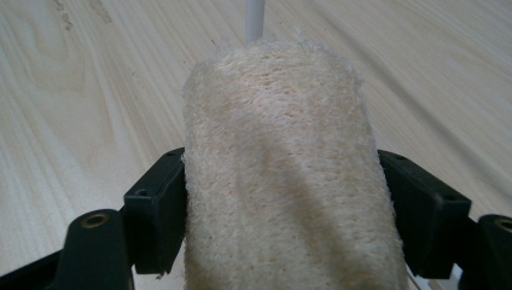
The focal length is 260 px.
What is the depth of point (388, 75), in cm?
18.4
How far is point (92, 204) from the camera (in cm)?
13.7
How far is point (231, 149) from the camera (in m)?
0.069
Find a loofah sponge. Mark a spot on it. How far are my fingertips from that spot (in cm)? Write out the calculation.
Where the fingertips would meet: pixel (276, 160), depth ≈ 11.2 cm
Loofah sponge: pixel (290, 226), depth ≈ 6.1 cm
Ahead = object depth − fingertip depth = 6.1 − 11.2 = -5.1 cm
Right of the fingertips ≈ -0.1 cm
Down from the fingertips ≈ 1.3 cm
Straight-line distance = √(ahead² + right² + down²) = √((-5.1)² + (-0.1)² + 1.3²) = 5.3 cm
